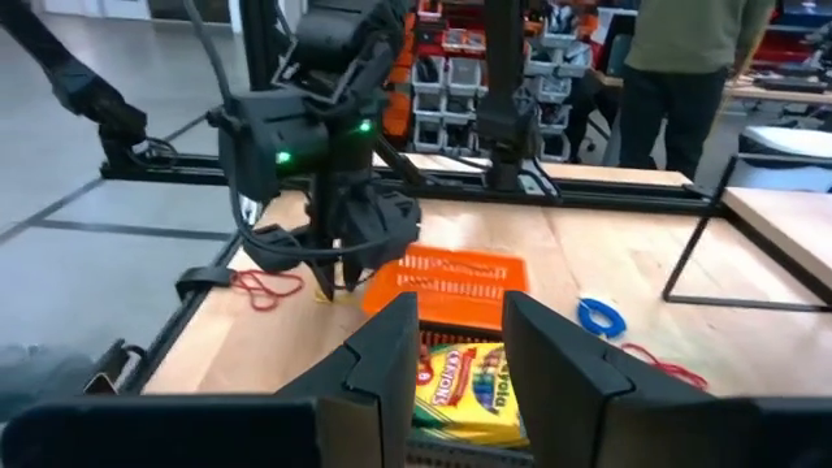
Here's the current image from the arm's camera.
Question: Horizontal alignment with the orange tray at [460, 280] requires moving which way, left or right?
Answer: right

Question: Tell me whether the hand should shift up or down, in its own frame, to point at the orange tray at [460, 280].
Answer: down

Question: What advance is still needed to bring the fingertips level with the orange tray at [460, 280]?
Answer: 32.0 cm

